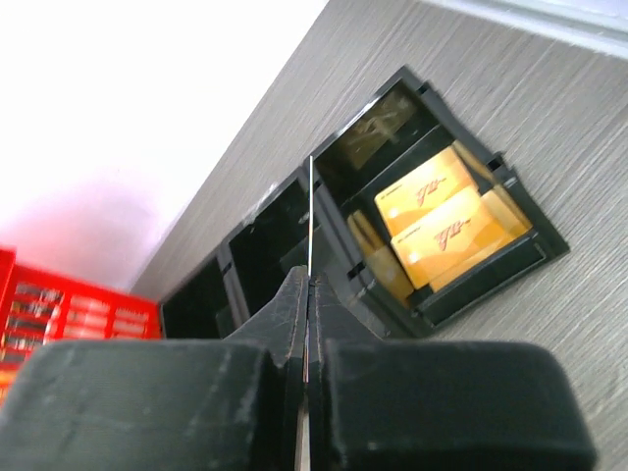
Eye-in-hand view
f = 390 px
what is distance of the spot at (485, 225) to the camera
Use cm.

30.4 centimetres.

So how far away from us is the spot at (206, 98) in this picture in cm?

55.6 centimetres.

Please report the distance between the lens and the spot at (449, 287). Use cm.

27.1 centimetres.

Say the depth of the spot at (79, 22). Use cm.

43.6 centimetres.

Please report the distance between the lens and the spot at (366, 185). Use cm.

38.9 centimetres.

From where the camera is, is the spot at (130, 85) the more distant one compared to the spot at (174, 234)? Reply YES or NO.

NO.

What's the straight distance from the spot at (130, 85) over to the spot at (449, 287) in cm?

46.9 centimetres.

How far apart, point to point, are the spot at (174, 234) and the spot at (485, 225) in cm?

46.6 centimetres.

